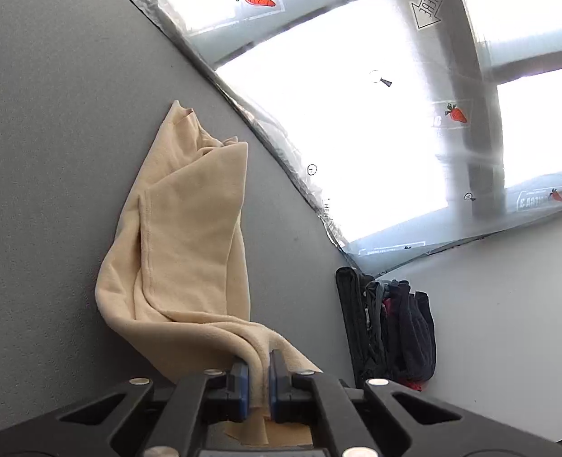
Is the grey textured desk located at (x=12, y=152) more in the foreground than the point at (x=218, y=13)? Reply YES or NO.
YES
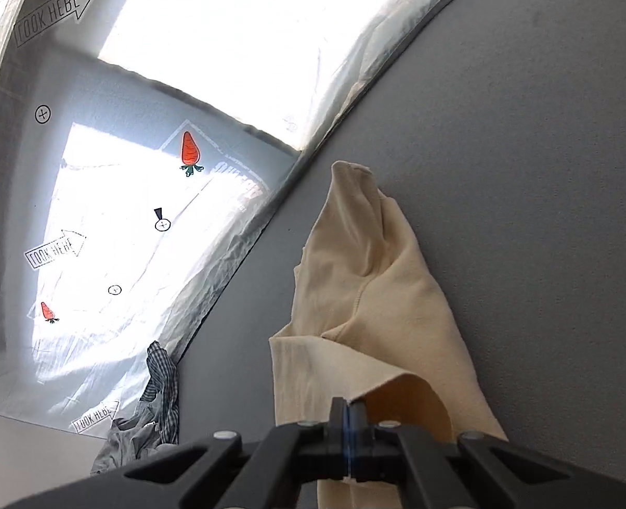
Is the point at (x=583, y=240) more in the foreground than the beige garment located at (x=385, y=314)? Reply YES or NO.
YES
